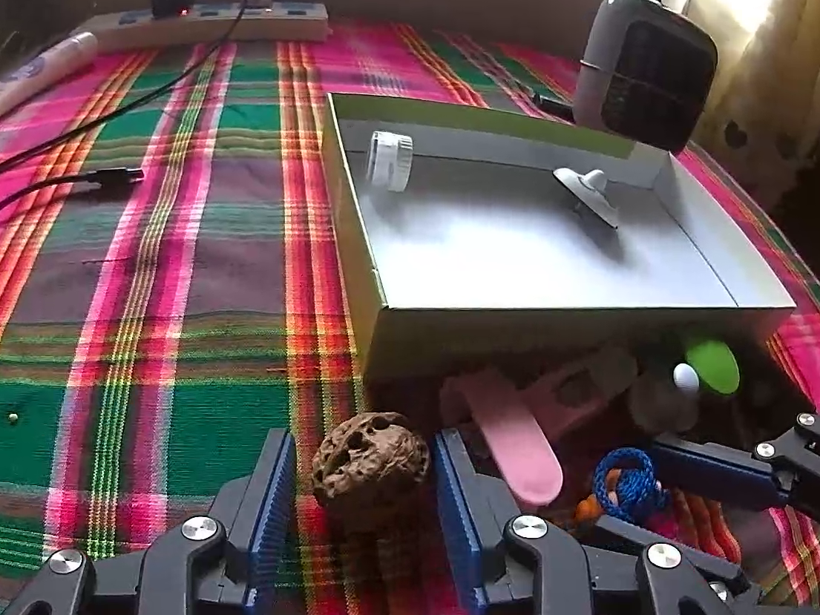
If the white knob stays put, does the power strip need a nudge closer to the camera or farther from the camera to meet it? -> closer
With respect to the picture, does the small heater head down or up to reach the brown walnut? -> down
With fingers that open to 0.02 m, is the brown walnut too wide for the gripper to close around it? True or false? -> true
